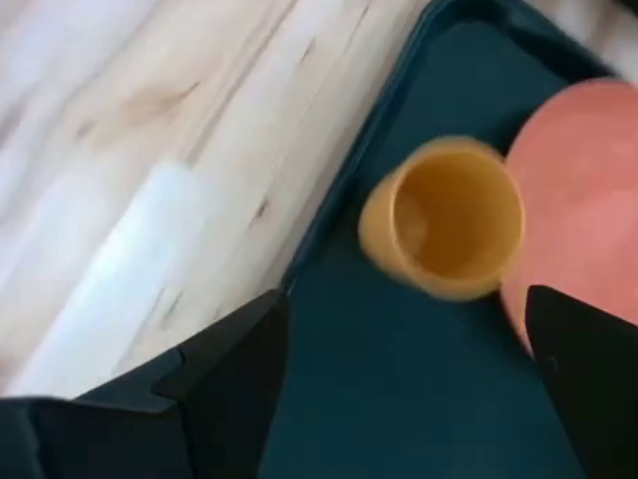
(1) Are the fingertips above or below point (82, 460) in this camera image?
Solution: above
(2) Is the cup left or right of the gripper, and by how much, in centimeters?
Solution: right: 4.2cm
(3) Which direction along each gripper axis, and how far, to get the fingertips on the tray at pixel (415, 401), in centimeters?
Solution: right: 2.5cm; down: 17.3cm; forward: 17.0cm
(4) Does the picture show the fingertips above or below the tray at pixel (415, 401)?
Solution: above
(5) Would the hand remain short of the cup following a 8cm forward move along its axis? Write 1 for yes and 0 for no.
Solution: 1
